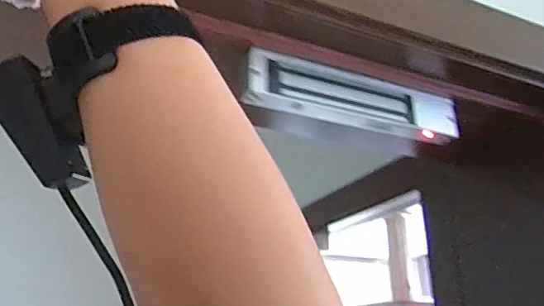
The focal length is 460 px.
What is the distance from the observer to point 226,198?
19.7cm

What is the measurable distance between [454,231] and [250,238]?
739 millimetres

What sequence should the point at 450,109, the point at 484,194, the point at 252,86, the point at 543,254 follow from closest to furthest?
the point at 252,86
the point at 450,109
the point at 543,254
the point at 484,194

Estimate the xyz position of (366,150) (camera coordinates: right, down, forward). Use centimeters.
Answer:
(21.3, -0.5, 104.0)

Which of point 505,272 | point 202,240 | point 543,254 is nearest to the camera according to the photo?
point 202,240

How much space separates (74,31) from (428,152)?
0.815m

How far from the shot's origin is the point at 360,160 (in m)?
1.049

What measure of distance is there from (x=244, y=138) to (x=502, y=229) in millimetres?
649

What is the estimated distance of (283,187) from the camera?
7.88 inches

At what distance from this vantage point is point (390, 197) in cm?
98.2

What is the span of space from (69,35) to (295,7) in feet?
0.831

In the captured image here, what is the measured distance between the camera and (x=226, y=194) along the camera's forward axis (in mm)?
197

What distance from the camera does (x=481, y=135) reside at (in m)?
0.843

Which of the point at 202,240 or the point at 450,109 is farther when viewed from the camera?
the point at 450,109

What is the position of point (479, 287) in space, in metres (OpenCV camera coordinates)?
(0.331, 0.214, 0.736)

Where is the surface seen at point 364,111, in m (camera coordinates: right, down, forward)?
(0.095, -0.043, 0.476)

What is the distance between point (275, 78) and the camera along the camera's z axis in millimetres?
440

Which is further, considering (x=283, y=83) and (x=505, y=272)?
(x=505, y=272)

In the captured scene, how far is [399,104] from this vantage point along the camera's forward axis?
1.633ft

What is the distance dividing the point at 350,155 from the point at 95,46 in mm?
913

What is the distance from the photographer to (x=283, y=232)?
19.3cm

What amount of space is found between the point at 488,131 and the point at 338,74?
485 millimetres

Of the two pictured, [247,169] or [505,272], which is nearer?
[247,169]
